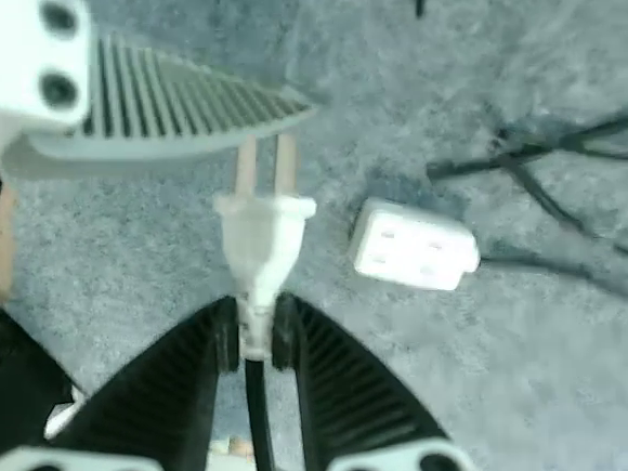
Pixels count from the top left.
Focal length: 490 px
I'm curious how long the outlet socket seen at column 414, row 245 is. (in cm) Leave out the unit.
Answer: 5.6
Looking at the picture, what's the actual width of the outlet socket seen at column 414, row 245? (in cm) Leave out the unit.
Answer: 3.3
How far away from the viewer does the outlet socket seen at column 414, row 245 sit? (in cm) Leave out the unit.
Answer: 20.7
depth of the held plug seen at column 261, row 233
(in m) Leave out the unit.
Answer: 0.129
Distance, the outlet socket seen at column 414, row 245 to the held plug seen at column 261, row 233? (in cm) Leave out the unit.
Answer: 9.8
